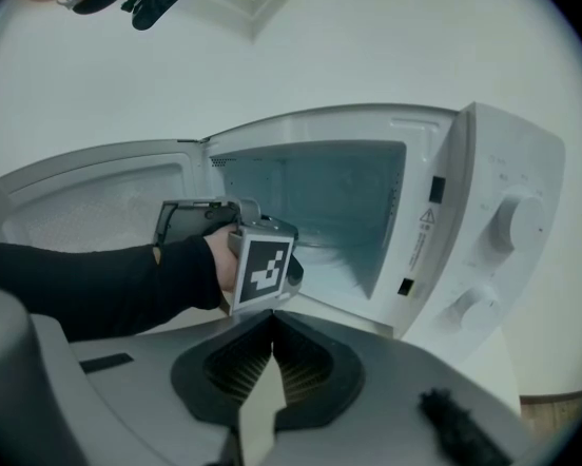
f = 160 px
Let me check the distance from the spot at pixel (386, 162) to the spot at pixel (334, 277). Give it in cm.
29.1 cm.
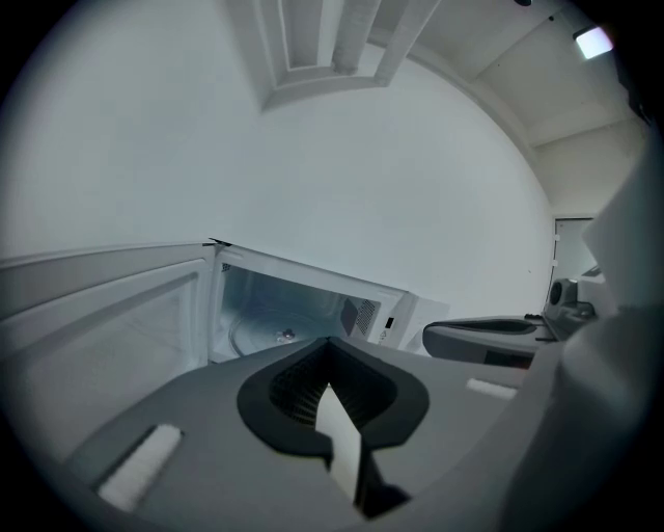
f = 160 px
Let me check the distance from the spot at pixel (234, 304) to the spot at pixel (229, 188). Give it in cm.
48.0 cm.
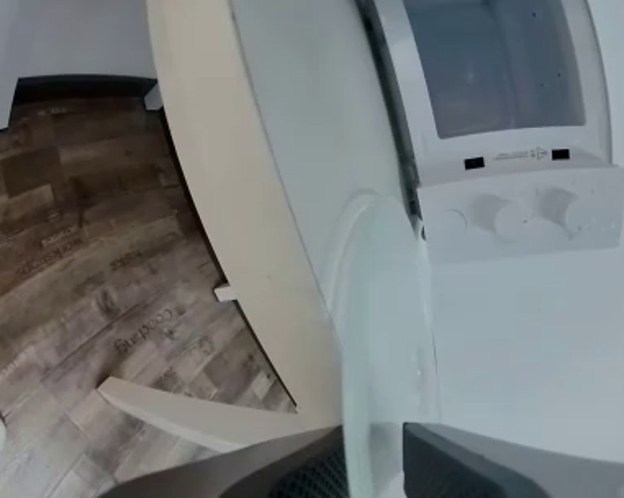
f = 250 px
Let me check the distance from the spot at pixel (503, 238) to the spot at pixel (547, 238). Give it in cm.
5.3 cm.
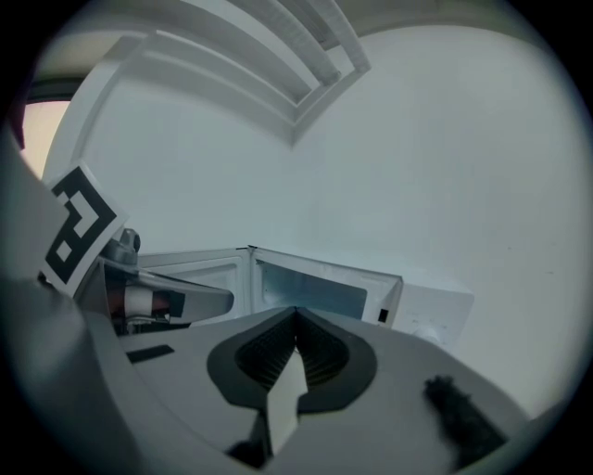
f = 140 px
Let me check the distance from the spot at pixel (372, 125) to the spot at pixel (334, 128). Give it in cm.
20.2 cm.
